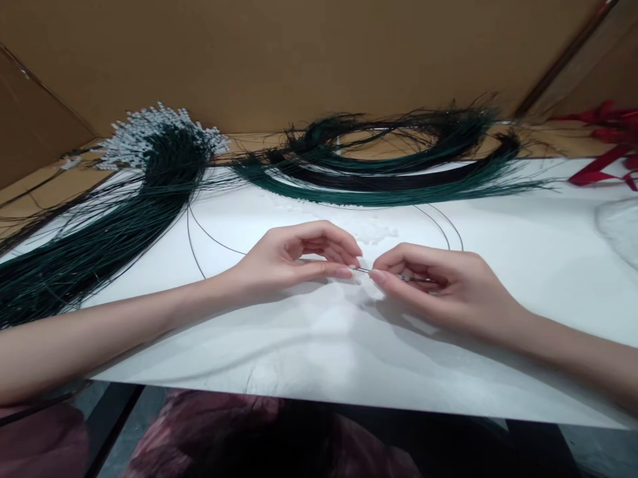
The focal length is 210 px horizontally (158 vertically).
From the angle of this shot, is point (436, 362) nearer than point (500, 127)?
Yes

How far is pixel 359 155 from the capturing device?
0.381 metres

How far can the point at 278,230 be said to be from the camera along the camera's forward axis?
0.167 meters

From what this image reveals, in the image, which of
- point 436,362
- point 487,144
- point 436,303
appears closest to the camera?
point 436,303

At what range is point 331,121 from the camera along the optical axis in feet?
1.439

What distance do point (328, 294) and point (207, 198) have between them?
0.888 ft

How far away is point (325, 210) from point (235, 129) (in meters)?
0.491

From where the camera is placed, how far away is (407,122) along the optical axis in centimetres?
40.1

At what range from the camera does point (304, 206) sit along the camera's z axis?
296mm

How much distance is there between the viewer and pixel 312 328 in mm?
182

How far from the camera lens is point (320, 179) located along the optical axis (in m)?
0.342

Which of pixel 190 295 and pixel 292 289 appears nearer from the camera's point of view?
pixel 190 295

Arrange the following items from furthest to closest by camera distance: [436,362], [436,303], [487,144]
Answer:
[487,144] → [436,362] → [436,303]

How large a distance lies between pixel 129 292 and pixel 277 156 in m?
0.357

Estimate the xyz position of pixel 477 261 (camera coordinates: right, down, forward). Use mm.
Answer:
(103, 20, 144)

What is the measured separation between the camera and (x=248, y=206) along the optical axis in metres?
0.306

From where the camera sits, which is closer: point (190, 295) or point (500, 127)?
point (190, 295)

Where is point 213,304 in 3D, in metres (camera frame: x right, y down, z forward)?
(-0.085, 0.070, 0.162)

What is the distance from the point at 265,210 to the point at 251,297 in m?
0.180

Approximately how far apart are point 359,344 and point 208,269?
18.1 centimetres

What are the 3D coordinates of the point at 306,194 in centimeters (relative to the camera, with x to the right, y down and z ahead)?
(-2.0, -8.8, 31.4)

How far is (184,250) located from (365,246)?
0.219 m

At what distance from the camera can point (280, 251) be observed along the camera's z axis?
0.547ft
